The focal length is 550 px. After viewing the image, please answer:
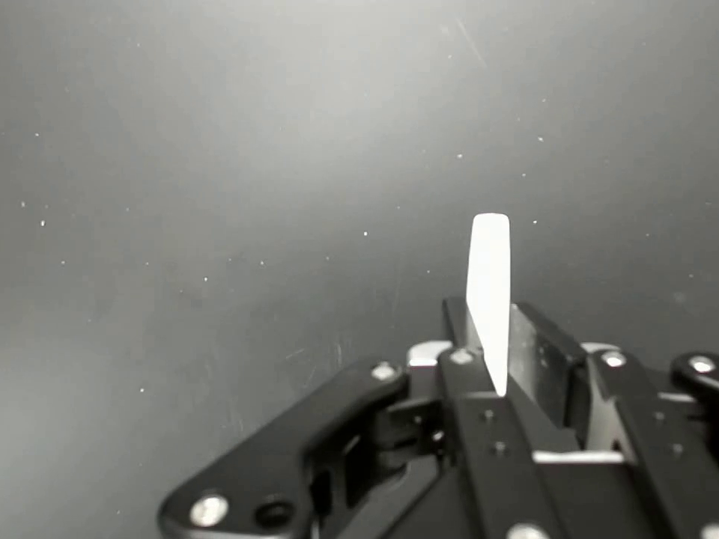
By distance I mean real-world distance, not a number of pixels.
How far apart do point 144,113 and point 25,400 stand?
157mm

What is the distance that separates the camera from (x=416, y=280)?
0.875 feet

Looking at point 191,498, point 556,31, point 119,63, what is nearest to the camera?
point 191,498

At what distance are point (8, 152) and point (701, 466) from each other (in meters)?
0.312

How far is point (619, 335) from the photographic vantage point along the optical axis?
0.851 feet

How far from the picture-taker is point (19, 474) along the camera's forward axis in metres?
0.294

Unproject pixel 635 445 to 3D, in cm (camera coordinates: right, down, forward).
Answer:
(4.6, 2.9, 8.8)

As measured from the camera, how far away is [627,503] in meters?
0.083

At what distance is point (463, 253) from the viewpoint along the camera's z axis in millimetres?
264

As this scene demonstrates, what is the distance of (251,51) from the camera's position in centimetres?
26.6

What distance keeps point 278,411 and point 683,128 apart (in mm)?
239

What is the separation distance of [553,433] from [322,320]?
6.24 inches

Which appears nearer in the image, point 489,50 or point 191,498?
point 191,498

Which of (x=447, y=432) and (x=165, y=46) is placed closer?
(x=447, y=432)

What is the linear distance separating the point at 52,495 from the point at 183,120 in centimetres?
20.3

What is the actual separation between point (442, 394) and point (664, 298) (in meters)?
0.191

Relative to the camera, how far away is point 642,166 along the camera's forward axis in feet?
0.827

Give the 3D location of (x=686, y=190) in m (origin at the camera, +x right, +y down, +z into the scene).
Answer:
(0.155, -0.038, 0.251)

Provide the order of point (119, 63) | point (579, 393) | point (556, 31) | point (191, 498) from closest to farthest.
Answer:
point (191, 498) < point (579, 393) < point (556, 31) < point (119, 63)

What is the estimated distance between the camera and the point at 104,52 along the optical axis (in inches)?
10.73

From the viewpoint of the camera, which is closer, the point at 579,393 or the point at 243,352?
the point at 579,393

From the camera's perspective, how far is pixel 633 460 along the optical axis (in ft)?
0.283

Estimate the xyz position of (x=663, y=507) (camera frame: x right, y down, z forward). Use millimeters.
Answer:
(42, 33, 73)
